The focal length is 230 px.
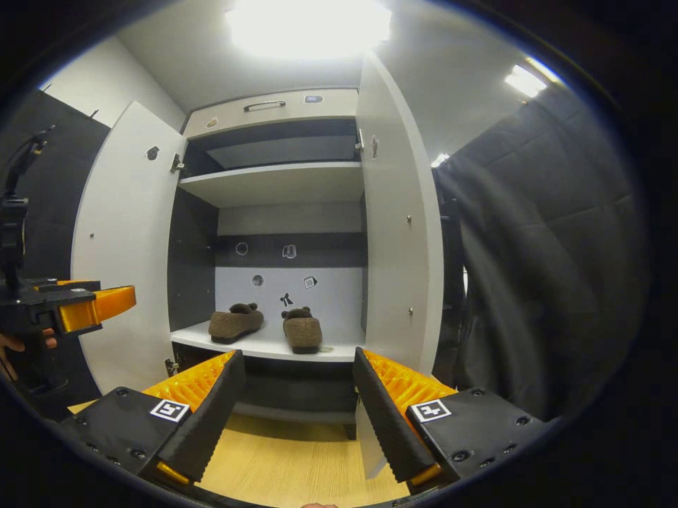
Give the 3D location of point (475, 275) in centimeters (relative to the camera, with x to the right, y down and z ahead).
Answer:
(72.5, 11.9, 102.1)

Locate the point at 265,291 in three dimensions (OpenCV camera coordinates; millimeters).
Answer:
(-251, 145, 735)

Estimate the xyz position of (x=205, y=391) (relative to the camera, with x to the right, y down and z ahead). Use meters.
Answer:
(-0.062, 0.078, 0.076)

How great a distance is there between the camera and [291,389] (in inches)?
20.96

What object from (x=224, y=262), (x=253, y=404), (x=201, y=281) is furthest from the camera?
(x=224, y=262)

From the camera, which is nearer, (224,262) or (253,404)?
(253,404)

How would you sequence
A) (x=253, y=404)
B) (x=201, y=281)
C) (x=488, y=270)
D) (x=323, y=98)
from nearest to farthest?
(x=253, y=404)
(x=323, y=98)
(x=201, y=281)
(x=488, y=270)

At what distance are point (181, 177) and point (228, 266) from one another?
1.303ft

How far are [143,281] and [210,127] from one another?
1.701 ft

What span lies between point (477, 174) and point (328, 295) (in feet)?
3.545

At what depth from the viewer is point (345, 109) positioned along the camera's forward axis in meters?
0.486

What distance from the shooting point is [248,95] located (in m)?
0.500

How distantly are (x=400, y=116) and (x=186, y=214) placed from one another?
2.048ft

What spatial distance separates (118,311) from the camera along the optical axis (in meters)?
0.144

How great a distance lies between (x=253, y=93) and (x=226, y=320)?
758mm

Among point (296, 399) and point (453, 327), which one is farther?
point (453, 327)

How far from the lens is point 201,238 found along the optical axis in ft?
2.110

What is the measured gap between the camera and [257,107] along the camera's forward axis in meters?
0.490

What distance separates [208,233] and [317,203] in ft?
1.325

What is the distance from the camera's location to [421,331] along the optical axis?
0.186 m

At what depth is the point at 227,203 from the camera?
709mm

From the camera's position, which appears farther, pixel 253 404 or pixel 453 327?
pixel 453 327

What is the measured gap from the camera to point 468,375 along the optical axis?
85.3 centimetres
